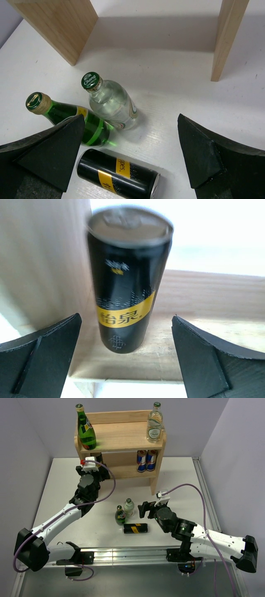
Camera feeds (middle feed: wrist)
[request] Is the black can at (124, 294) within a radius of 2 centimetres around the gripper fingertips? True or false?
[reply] false
